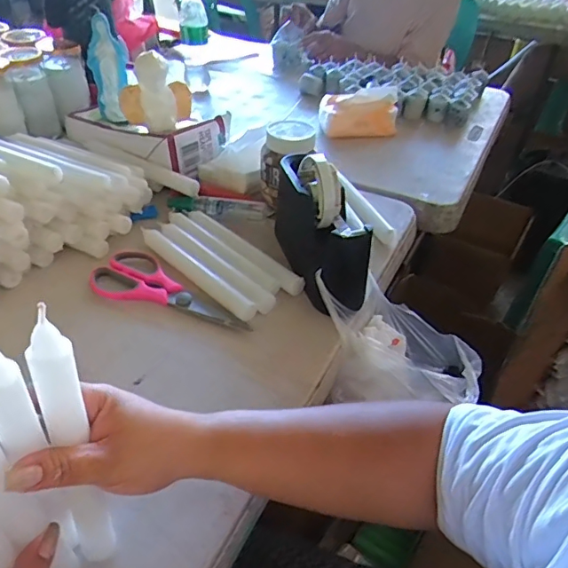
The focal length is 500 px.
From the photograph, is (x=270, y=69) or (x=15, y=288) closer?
(x=15, y=288)

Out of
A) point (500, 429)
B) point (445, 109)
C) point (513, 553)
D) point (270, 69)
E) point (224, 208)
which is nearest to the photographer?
point (513, 553)

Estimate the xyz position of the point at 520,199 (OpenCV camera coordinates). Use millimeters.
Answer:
(766, -274, 1631)

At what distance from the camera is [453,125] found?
3.290ft

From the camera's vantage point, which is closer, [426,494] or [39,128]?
[426,494]

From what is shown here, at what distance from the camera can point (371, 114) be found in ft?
3.02

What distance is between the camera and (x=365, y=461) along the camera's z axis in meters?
0.35

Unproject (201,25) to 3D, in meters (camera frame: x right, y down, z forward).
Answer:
(-0.166, -0.516, 1.005)

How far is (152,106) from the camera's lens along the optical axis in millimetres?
747

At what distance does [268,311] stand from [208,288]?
7.6 centimetres

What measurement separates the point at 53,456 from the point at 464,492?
0.816ft

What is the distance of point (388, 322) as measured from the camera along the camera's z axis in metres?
0.61

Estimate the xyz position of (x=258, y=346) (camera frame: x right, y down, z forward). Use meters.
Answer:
(-0.026, 0.064, 0.512)

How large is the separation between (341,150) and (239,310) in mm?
479

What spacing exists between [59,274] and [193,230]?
0.17 meters

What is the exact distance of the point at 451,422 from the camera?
1.182 ft

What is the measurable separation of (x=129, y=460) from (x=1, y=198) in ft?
1.20

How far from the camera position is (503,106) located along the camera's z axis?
1.11 metres

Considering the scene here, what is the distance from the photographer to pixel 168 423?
31.8 cm

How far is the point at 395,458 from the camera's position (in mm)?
349

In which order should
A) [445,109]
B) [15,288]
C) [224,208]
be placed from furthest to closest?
[445,109]
[224,208]
[15,288]

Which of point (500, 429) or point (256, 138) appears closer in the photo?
point (500, 429)

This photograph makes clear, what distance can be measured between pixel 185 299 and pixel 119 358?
0.10m
